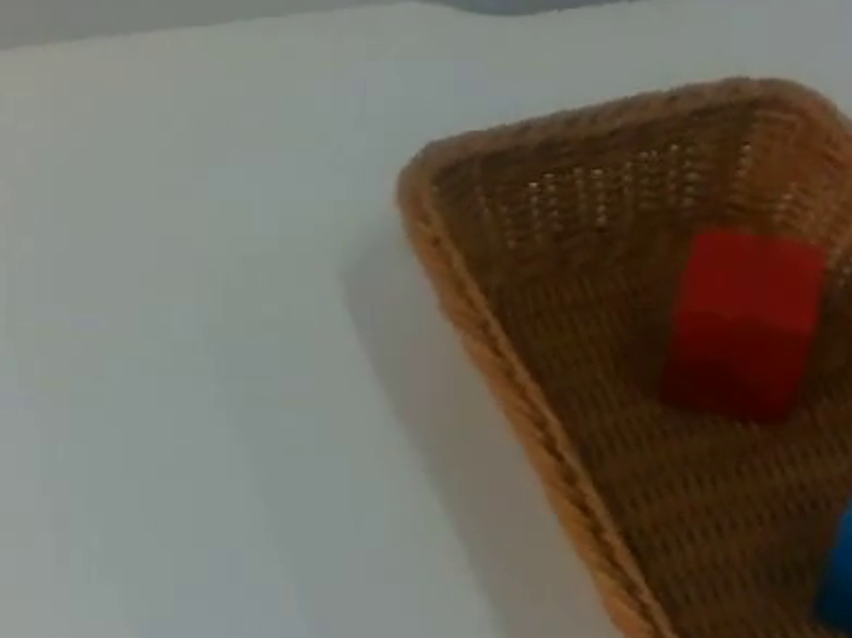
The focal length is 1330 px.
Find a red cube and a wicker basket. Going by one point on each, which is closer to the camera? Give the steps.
Red cube: pixel (748, 299), depth ≈ 48.9 cm
Wicker basket: pixel (550, 227), depth ≈ 57.2 cm
Depths: 48.9 < 57.2
Closer: red cube
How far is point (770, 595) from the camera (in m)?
0.466
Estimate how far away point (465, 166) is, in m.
0.544
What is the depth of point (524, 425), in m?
0.449
